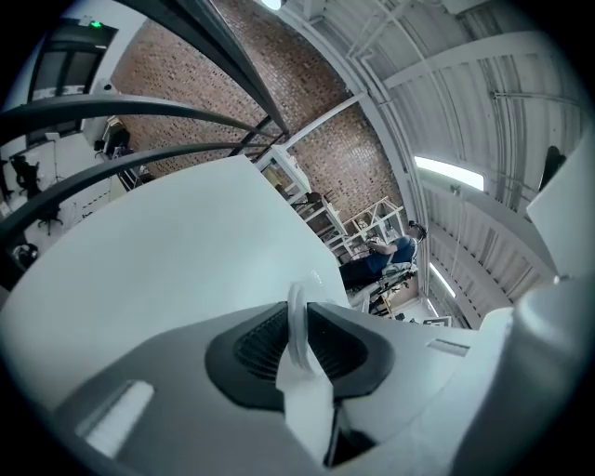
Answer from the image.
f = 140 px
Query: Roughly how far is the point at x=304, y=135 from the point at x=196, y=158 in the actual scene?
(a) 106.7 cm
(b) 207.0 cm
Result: b
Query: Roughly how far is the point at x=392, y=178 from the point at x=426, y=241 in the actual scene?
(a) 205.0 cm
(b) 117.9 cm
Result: a
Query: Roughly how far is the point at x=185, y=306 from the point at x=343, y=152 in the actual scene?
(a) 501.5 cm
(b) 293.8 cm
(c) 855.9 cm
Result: b
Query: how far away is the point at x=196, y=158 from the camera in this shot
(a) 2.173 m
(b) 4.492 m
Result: a
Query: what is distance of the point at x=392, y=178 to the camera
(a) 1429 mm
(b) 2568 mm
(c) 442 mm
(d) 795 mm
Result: b
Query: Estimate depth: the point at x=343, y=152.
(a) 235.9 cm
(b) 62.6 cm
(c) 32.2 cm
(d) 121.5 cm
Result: a
